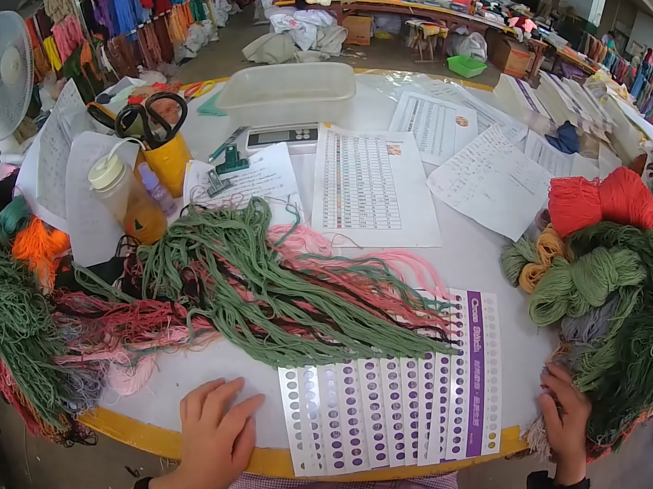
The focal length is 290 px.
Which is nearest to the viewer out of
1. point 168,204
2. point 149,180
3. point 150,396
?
point 150,396

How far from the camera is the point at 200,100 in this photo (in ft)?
2.299

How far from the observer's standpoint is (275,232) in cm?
43.2

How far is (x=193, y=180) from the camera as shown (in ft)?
1.598

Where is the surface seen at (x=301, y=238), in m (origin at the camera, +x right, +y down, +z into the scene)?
(-0.037, -0.010, 0.427)

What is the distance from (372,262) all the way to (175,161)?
0.379 m

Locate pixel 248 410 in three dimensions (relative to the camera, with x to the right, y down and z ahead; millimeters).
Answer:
(-93, 195, 288)

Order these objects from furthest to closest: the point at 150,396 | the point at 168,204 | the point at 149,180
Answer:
the point at 168,204 > the point at 149,180 > the point at 150,396

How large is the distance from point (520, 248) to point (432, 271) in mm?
157

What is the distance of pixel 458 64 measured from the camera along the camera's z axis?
7.327ft

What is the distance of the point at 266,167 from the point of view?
1.692 feet

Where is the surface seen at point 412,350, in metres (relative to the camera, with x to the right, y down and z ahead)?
(0.110, 0.135, 0.335)

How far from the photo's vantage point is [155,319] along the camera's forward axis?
344 millimetres

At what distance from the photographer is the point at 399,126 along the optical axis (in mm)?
599

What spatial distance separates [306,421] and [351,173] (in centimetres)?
41.1

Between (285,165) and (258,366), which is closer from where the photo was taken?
(258,366)

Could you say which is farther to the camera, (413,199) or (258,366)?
(413,199)

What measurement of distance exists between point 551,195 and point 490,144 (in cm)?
28.6

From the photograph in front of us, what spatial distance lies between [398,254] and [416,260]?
2.9cm

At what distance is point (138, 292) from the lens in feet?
1.192

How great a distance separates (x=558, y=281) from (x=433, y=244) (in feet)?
0.679

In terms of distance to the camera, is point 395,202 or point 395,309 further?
point 395,202

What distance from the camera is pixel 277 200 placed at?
1.563 feet
